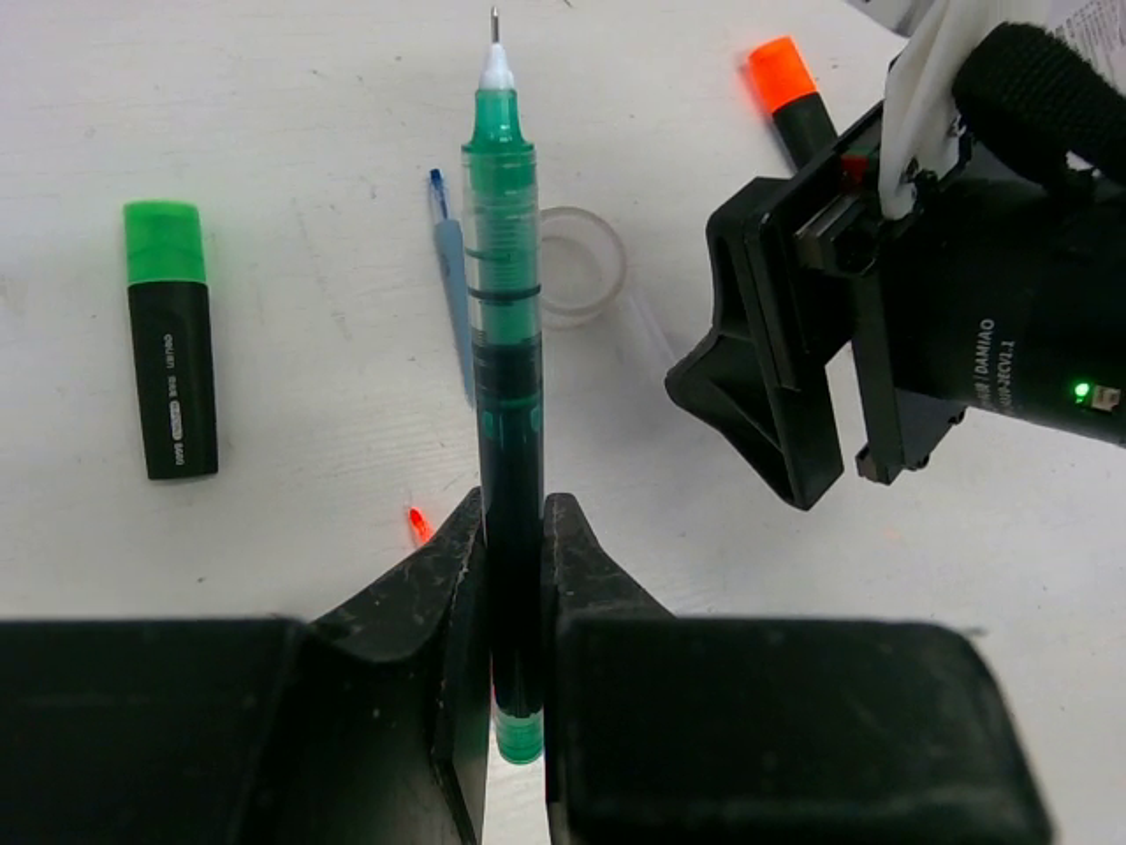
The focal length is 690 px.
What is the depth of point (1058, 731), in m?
0.339
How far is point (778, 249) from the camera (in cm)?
15.9
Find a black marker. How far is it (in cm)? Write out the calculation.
Position in the image: (169, 312)
Edge pixels: (162, 201), (179, 477)
Size in pixels = √((179 − 162)² + (477 − 201)²) = 277 px
Actual size ≈ 10.5 cm
Depth = focal length × actual size / size in pixels = 690 × 10.5 / 277 = 26.2 cm
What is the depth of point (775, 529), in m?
0.318
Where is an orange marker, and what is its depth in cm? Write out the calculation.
Position in the image: (780, 74)
Edge pixels: (771, 111), (815, 89)
Size in pixels = √((815 − 771)² + (111 − 89)²) = 49 px
Actual size ≈ 2.4 cm
Depth = focal length × actual size / size in pixels = 690 × 2.4 / 49 = 33.8 cm
